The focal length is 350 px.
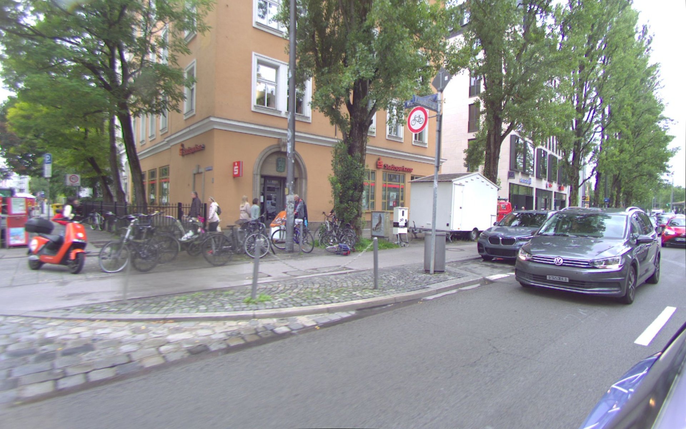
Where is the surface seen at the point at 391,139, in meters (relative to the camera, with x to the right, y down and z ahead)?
(3.41, -4.36, 22.84)

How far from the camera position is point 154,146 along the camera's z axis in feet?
75.5

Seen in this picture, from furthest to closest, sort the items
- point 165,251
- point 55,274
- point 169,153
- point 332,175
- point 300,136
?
point 169,153 → point 300,136 → point 332,175 → point 55,274 → point 165,251

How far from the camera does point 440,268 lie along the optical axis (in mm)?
7805

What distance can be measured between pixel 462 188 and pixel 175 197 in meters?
15.0

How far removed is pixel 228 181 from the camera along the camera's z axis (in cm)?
1581

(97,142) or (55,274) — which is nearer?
(55,274)

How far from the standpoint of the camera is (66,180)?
25826mm

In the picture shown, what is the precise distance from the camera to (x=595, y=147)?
29696 millimetres

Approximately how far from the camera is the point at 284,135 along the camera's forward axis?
17.4m

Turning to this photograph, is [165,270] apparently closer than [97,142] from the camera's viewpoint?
Yes

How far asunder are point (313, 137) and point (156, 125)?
1213 cm

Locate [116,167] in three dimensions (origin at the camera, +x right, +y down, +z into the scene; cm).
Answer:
(-1174, -220, 1877)

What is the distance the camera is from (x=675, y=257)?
12.4m

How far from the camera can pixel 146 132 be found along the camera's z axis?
25.9m

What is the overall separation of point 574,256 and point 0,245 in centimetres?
1537

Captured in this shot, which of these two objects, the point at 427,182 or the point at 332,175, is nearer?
the point at 332,175

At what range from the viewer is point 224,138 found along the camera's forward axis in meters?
15.6

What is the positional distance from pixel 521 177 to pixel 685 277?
1149 inches

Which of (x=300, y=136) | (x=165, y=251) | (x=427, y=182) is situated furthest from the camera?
(x=300, y=136)

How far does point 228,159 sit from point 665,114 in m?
49.4

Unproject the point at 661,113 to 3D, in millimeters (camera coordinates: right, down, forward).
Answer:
(37032, -10637, 40654)

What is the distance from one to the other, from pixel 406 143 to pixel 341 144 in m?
12.6
